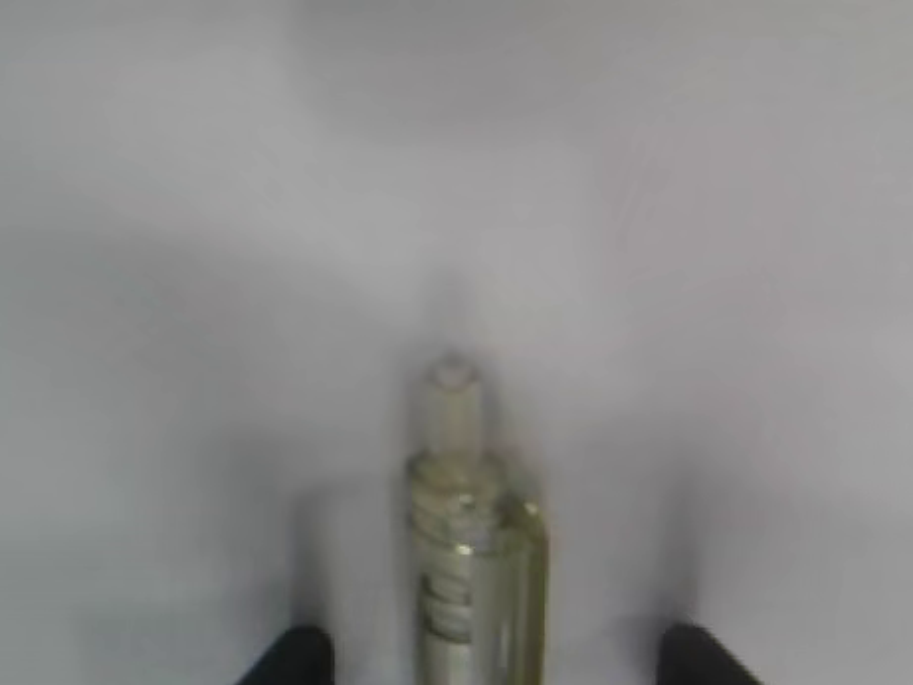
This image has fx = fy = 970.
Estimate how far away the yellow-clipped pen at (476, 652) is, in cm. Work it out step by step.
Real size: about 1.5 cm
Edges: (414, 655), (542, 649)
Size in pixels = sqrt((542 - 414)^2 + (655 - 649)^2) = 128 px
Distance = focal length * real size / size in pixels = 970 * 1.5 / 128 = 11.4 cm
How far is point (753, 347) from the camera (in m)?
0.101
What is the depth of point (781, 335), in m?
0.101
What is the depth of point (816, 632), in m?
0.117
